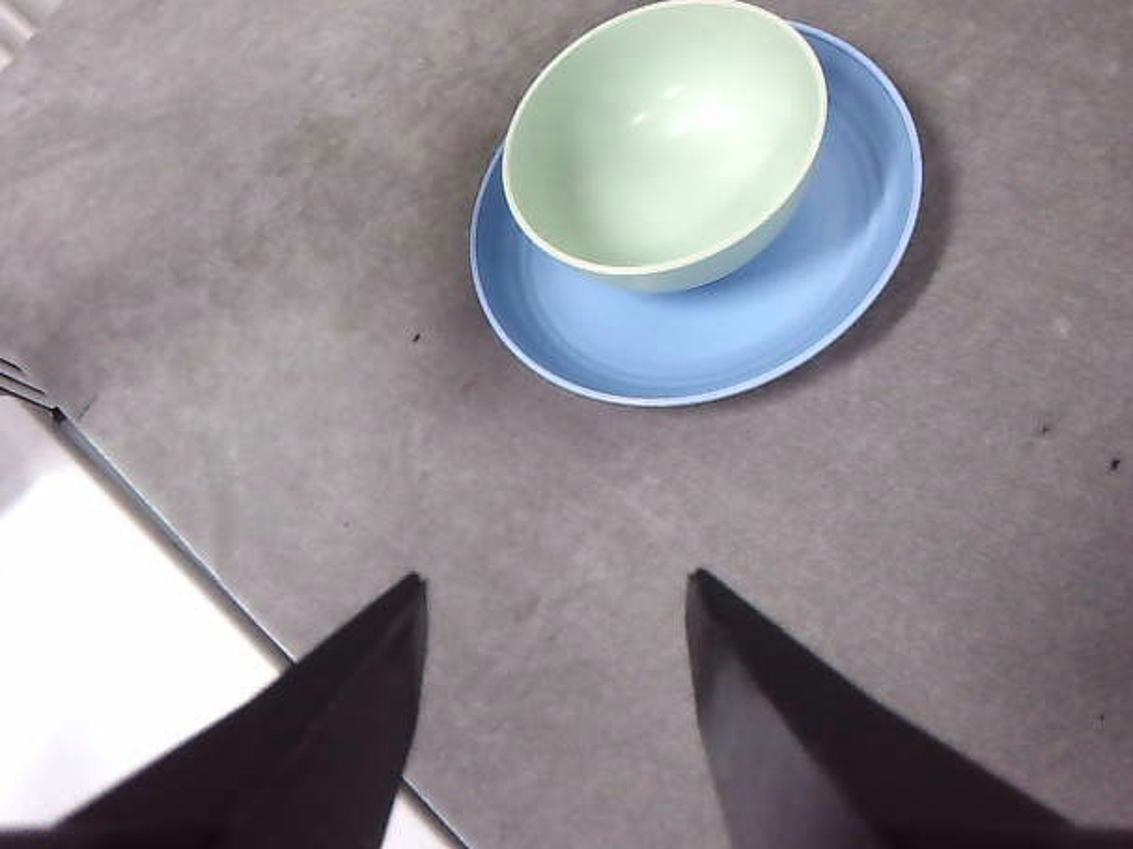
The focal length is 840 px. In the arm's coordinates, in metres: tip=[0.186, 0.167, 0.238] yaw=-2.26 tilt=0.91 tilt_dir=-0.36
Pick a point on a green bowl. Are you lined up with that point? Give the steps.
Green bowl: pixel (663, 140)
Where the gripper would land if lowered vertically: (782, 739)
Offset right in the image: about -0.022 m
Offset up in the image: about 0.267 m
Image right, in the arm's axes = (cos(yaw), sin(yaw)) = (cos(-2.26), sin(-2.26)) = (-0.636, -0.772)
Image up, in the arm's axes = (-sin(yaw), cos(yaw)) = (0.772, -0.636)
Move = offset right * image right + offset up * image up = -0.022 * (-0.636, -0.772) + 0.267 * (0.772, -0.636) = (0.220, -0.153) m
Goal = tip + move = (0.186, 0.167) + (0.220, -0.153) = (0.406, 0.014) m
Distance to move = sqrt(0.220^2 + (-0.153)^2) = 0.268 m
Lined up (within 0.02 m)? 0.268 >= 0.02, so no
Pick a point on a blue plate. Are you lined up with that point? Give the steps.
Blue plate: pixel (609, 344)
Where the gripper would land if lowered vertically: (782, 739)
Offset right in the image: about -0.056 m
Offset up in the image: about 0.168 m
Image right, in the arm's axes = (cos(yaw), sin(yaw)) = (cos(-2.26), sin(-2.26)) = (-0.636, -0.772)
Image up, in the arm's axes = (-sin(yaw), cos(yaw)) = (0.772, -0.636)
Move = offset right * image right + offset up * image up = -0.056 * (-0.636, -0.772) + 0.168 * (0.772, -0.636) = (0.165, -0.064) m
Goal = tip + move = (0.186, 0.167) + (0.165, -0.064) = (0.351, 0.103) m
Distance to move = sqrt(0.165^2 + (-0.064)^2) = 0.177 m
Lined up (within 0.02 m)? 0.177 >= 0.02, so no
